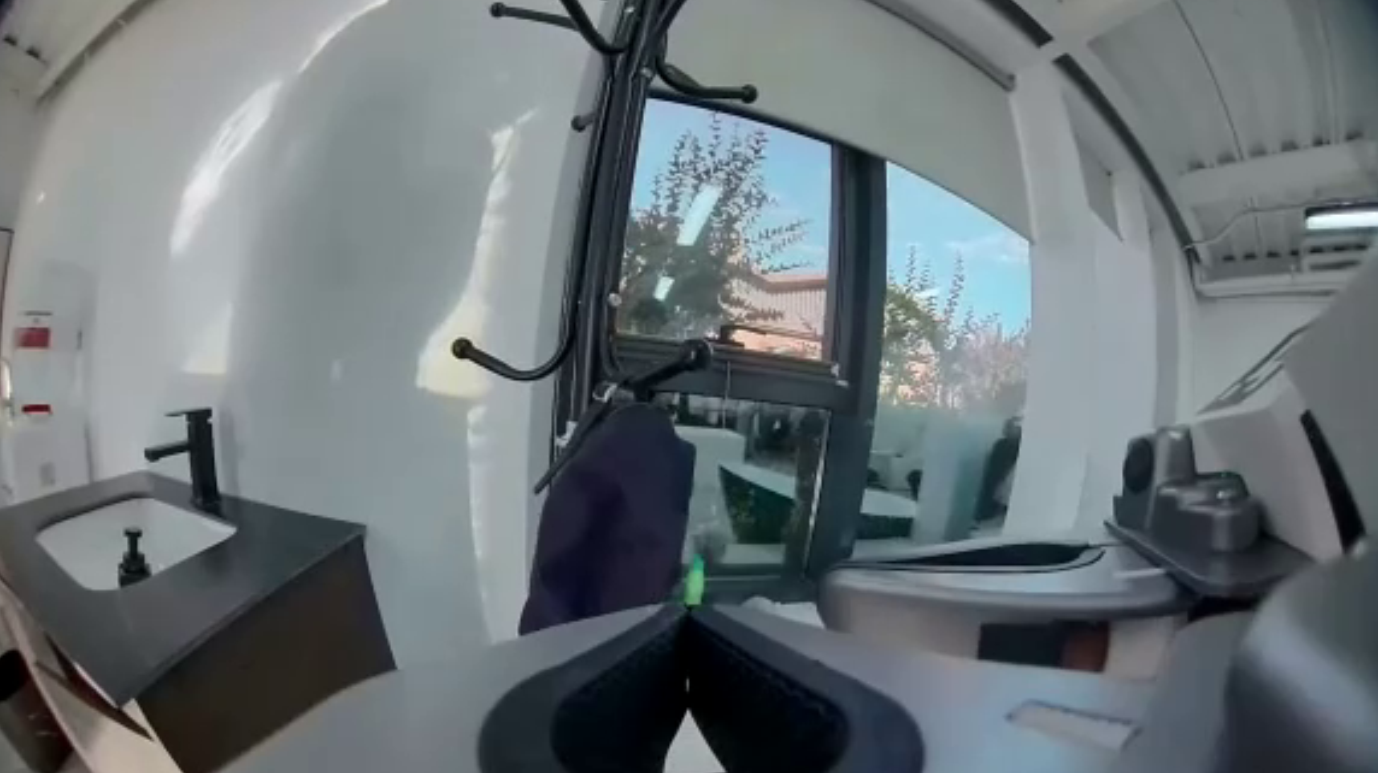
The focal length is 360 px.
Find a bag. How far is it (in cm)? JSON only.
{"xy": [610, 523], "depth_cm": 21.9}
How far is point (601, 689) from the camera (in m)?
0.064
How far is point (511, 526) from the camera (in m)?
0.555
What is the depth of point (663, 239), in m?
0.833
